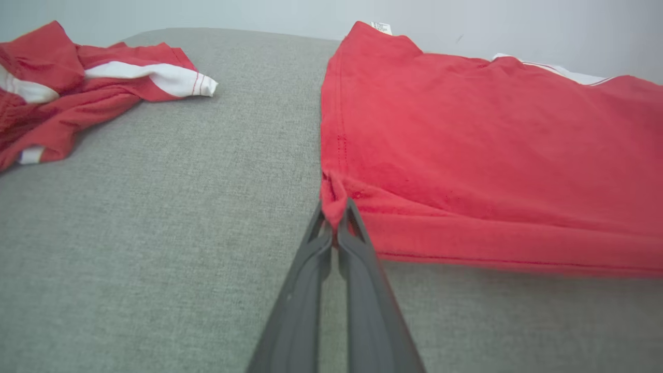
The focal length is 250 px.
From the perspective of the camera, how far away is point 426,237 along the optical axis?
13.3cm

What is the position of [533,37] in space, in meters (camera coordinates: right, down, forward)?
(0.426, -0.342, 0.507)

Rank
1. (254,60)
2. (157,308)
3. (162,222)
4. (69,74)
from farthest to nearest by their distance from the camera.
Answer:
(254,60) → (69,74) → (162,222) → (157,308)

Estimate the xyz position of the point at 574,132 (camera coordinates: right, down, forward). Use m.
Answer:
(0.220, -0.060, 0.218)

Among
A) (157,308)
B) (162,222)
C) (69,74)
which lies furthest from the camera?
(69,74)

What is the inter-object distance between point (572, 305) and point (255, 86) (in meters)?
0.278

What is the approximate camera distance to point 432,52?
53.3cm

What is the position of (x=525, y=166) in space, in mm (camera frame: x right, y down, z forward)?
(147, -25, 187)

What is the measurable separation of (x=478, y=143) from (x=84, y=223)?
0.899 feet

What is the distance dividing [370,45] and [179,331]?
1.018 feet

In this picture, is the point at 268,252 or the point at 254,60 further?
the point at 254,60

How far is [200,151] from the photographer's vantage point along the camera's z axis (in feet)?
0.567

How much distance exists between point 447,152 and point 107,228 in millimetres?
228

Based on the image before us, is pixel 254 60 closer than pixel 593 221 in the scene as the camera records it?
No

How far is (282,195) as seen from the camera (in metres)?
0.157

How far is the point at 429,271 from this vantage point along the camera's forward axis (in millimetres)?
138

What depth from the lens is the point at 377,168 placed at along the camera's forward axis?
6.77 inches

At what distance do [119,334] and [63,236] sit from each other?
0.069 meters

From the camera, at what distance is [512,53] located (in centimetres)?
53.1

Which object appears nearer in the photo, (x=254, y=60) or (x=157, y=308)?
(x=157, y=308)

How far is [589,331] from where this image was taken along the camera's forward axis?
126 mm

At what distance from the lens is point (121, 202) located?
14.6 cm

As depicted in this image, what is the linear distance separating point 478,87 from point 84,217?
347 mm
